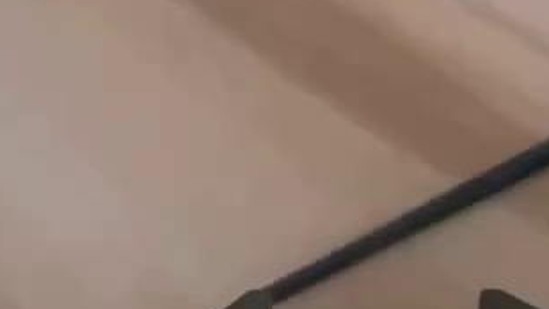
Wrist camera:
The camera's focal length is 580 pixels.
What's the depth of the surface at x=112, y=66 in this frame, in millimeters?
178
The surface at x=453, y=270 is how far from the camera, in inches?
5.6
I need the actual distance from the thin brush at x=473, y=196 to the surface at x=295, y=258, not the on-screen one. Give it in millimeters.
50
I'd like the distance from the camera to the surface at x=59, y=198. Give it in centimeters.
16.5
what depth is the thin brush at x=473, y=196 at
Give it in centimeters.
14.8
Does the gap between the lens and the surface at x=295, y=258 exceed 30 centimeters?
Nope
